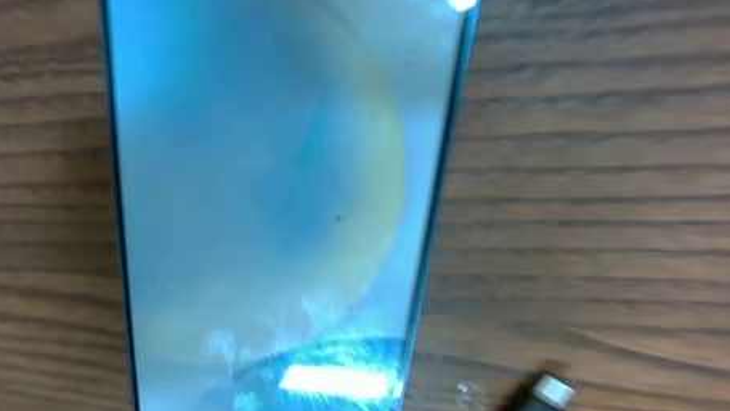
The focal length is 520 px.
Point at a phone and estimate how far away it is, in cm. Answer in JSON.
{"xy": [286, 95], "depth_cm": 10.6}
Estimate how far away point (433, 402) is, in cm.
15.0
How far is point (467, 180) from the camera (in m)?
0.123
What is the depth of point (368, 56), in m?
0.102
